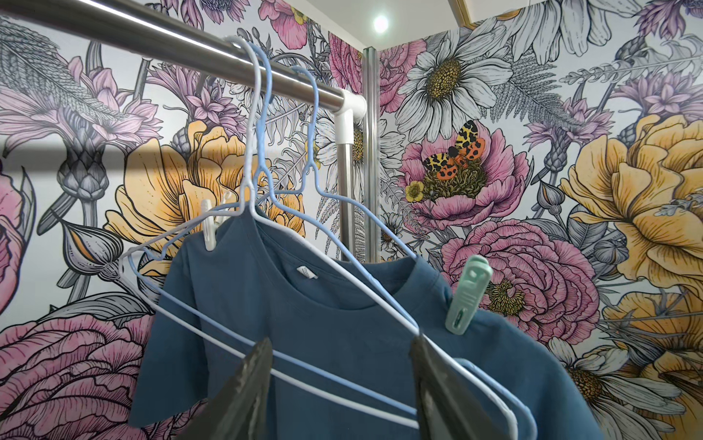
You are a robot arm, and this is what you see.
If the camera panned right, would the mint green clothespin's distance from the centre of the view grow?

No.

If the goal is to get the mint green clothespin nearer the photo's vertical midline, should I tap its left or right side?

Right.

